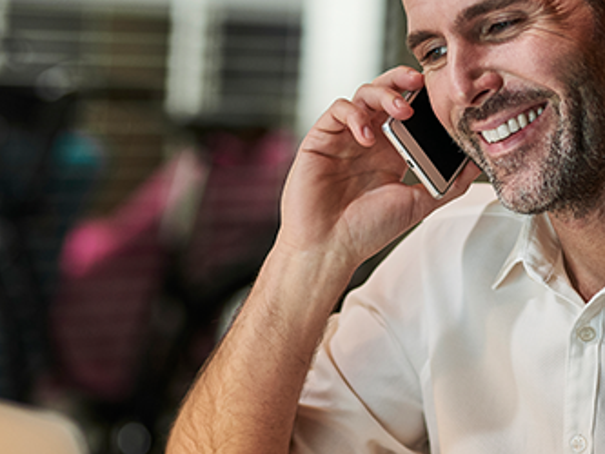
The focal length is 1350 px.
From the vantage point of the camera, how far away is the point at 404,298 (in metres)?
1.53

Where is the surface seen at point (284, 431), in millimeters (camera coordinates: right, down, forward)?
(-19, 215, 1416)

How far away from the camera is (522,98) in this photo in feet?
4.58

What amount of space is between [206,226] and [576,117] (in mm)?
2572

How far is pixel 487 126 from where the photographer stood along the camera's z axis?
4.64ft

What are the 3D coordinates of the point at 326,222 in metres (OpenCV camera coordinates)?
(0.03, 0.00, 1.51)

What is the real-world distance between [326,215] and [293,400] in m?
0.22

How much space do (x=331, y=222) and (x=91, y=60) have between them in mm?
2522

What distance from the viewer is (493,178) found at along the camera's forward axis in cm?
142

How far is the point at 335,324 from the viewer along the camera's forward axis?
159cm

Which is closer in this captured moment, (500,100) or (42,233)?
(500,100)

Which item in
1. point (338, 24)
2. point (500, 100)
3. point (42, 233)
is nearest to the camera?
point (500, 100)

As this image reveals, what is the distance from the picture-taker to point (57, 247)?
3.76 m

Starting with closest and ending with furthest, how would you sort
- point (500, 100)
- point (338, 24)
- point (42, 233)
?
point (500, 100) → point (42, 233) → point (338, 24)

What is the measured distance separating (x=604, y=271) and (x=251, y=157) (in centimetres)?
262

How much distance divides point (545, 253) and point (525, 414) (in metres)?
0.17

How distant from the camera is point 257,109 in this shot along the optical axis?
433 centimetres

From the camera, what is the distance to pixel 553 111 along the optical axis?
4.54 ft

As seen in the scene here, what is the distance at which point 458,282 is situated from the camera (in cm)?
150

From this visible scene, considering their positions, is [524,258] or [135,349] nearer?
[524,258]

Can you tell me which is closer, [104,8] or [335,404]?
[335,404]

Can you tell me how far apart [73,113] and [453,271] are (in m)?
2.31

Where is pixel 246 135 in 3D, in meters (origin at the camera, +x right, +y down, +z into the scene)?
(-0.16, -0.26, 3.89)
